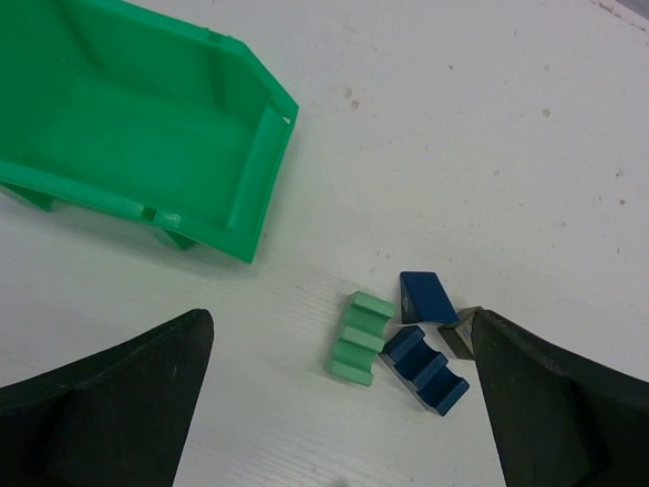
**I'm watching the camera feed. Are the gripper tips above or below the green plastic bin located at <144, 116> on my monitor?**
In the picture, the gripper tips are below the green plastic bin located at <144, 116>.

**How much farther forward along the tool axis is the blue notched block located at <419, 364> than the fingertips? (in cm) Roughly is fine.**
7 cm along the approach axis.

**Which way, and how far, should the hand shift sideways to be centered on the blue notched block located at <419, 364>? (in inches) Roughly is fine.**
2 in to the right or so.

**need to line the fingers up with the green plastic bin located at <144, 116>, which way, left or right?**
Looks like left.

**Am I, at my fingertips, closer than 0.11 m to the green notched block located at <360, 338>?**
No

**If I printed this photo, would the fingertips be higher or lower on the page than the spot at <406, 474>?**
The fingertips are higher in the photo.

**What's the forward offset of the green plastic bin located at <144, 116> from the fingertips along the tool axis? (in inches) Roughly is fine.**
Estimated 8 in.

